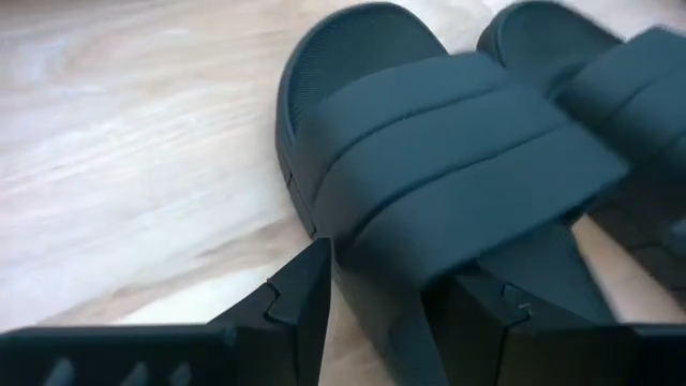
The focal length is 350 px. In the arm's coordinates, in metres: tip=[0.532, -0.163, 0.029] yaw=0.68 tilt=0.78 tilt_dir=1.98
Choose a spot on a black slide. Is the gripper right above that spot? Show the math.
Black slide: at (429, 182)
Spot straight below the gripper: (377, 256)
Error right in the image ≈ 0.006 m
Error up in the image ≈ 0.016 m
Image right, in the arm's axes = (cos(yaw), sin(yaw)) = (cos(0.68), sin(0.68)) = (0.778, 0.629)
Image up, in the arm's axes = (-sin(yaw), cos(yaw)) = (-0.629, 0.778)
Move = error right × image right + error up × image up = 0.006 × (0.778, 0.629) + 0.016 × (-0.629, 0.778) = (-0.005, 0.016) m
Target = tip + move = (0.532, -0.163) + (-0.005, 0.016) = (0.527, -0.147) m
Length of the move = √((-0.005)² + 0.016²) = 0.017 m
Lined up (within 0.02 m)? 0.017 < 0.02, so yes
